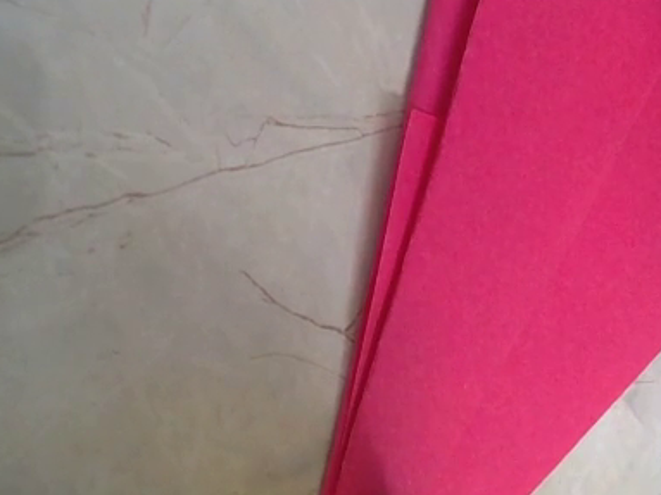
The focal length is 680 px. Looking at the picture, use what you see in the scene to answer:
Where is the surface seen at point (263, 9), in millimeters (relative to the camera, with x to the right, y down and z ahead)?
(-7, -26, 75)

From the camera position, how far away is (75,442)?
70mm

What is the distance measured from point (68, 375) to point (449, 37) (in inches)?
2.38

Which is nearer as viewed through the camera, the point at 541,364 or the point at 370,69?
the point at 370,69

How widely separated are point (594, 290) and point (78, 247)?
80mm

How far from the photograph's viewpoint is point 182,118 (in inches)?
2.83

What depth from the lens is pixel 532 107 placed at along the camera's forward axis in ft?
0.314

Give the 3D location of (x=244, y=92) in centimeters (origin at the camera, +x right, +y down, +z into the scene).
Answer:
(-0.9, -1.7, 7.5)

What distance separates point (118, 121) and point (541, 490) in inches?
3.47

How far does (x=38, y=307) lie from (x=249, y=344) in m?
0.023

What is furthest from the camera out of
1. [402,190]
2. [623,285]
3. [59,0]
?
[623,285]

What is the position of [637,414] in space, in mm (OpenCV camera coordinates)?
(58, 32, 123)

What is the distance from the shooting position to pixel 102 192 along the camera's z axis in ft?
0.225

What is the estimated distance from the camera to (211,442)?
7.7cm

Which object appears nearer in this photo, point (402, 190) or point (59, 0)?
point (59, 0)

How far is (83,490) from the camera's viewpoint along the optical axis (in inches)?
2.77

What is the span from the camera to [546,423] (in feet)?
0.350

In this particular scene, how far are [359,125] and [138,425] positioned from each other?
0.043m

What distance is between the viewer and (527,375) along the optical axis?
102 millimetres

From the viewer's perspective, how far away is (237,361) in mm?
78

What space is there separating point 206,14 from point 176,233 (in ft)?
0.074

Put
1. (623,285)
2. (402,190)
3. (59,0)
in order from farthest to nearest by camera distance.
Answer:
(623,285), (402,190), (59,0)

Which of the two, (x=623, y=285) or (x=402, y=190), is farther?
(x=623, y=285)
